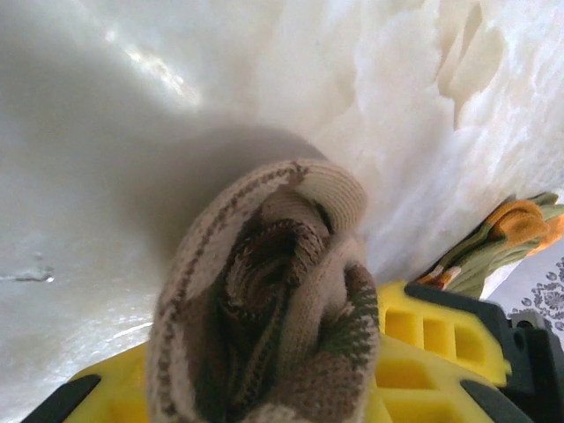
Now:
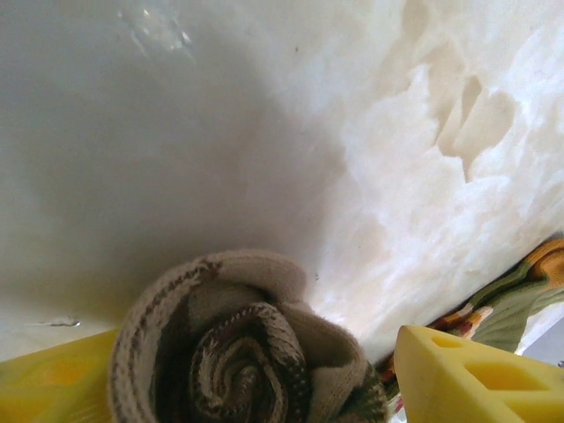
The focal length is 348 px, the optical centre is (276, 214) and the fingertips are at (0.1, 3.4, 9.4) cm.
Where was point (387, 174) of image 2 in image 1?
[390, 110]
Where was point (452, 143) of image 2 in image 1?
[449, 81]
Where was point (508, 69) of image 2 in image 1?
[505, 2]
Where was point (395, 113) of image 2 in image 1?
[406, 34]
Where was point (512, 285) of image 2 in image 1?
[476, 246]
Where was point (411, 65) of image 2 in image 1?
out of view
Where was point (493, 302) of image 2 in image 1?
[461, 262]
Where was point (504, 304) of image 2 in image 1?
[469, 264]
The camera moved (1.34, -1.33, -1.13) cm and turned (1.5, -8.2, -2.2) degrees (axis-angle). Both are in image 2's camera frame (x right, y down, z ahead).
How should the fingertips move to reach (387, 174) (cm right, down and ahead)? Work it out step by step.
Match in image 1: (390, 110)
Lens distortion: small
Without the rotation = (390, 110) rotated by (-1.5, 8.2, 2.2) degrees = (451, 120)
Parallax in x = 451 - 387 = 64 px
Pixels from centre = 451 - 276 = 175 px
Depth = (focal length * move right - pixels from centre * move ahead) / parallax = (348 * 1.34 - 175 * (-1.13)) / 64 = (466.32 - (-197.75)) / 64 = 664.07 / 64 = 10.4 cm
Right of the camera = (x - centre x) * depth / focal length = (387 - 276) * 10.4 / 348 = 3.3 cm
Down from the camera = (y - centre y) * depth / focal length = (174 - 214) * 10.4 / 348 = -1.2 cm
From the fingertips = (right, down, depth) - fingertips = (3.3, -1.2, 10.4) - (0.1, 3.4, 9.4) = (3.2, -4.6, 1.0) cm
Is that point where the fingertips would close? no
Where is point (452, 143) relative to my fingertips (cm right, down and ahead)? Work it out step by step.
Match in image 1: (449, 81)
Lens distortion: small
Without the rotation = (449, 81) rotated by (-1.5, 8.2, 2.2) degrees = (520, 88)
Parallax in x = 520 - 452 = 68 px
Pixels from centre = 520 - 276 = 244 px
Depth = (focal length * move right - pixels from centre * move ahead) / parallax = (348 * 1.34 - 244 * (-1.13)) / 68 = (466.32 - (-275.72)) / 68 = 742.04 / 68 = 10.9 cm
Right of the camera = (x - centre x) * depth / focal length = (452 - 276) * 10.9 / 348 = 5.5 cm
Down from the camera = (y - centre y) * depth / focal length = (143 - 214) * 10.9 / 348 = -2.2 cm
From the fingertips = (right, down, depth) - fingertips = (5.5, -2.2, 10.9) - (0.1, 3.4, 9.4) = (5.4, -5.6, 1.5) cm
Is that point where the fingertips would close? no
